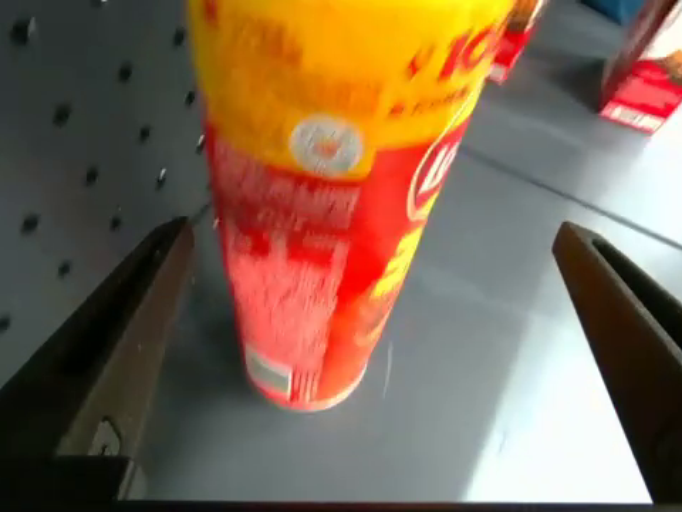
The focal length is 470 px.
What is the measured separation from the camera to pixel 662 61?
1.103ft

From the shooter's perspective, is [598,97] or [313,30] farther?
[598,97]

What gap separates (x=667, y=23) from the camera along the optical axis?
0.316 meters

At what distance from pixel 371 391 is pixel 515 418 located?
2.94 inches

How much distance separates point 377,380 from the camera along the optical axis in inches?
9.27

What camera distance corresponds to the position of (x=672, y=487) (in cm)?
8.1

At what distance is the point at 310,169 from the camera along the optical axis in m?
0.096

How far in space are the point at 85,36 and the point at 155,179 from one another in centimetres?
6.2

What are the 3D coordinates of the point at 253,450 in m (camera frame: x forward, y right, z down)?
(0.205, -0.039, 0.087)

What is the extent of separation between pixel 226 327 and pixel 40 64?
0.501 feet

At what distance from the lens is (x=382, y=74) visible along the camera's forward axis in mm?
77

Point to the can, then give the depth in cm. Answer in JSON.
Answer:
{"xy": [323, 214], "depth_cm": 10.6}

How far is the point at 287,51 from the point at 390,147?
27 millimetres

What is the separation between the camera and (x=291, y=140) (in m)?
0.090

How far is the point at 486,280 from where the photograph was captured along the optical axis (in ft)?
0.922

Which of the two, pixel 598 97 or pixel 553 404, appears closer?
pixel 553 404

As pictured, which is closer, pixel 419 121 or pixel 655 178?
pixel 419 121

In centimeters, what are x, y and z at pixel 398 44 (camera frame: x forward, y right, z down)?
(7.3, 0.9, -3.3)
